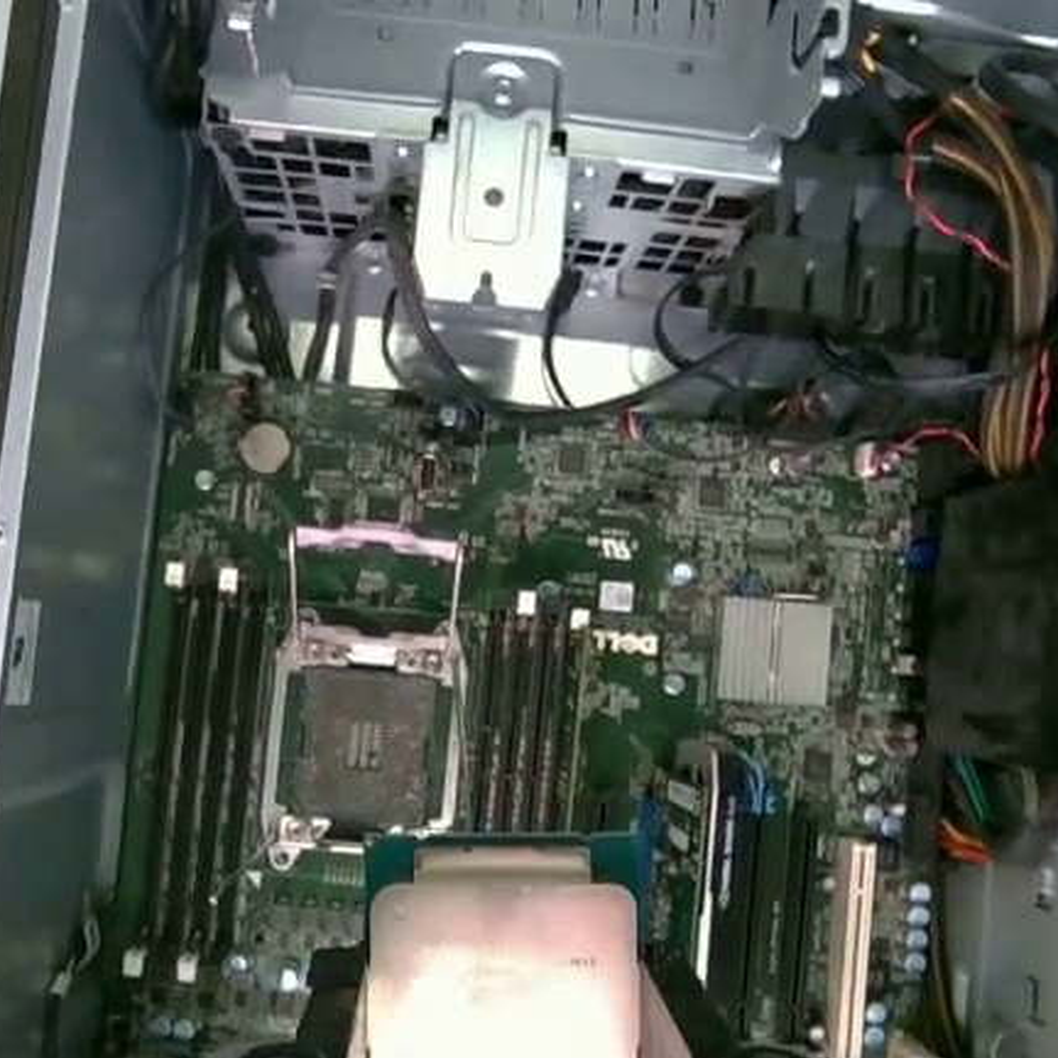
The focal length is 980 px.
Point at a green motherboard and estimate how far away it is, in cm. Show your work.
Pixel: (422, 618)
Edges: (138, 729), (912, 729)
Apparent size = 912 - 138 = 774 px
Real size ~ 30.6 cm
Depth = focal length * real size / apparent size = 980 * 30.6 / 774 = 38.7 cm
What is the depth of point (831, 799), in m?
0.389
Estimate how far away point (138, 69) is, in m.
0.307
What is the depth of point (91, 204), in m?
0.272
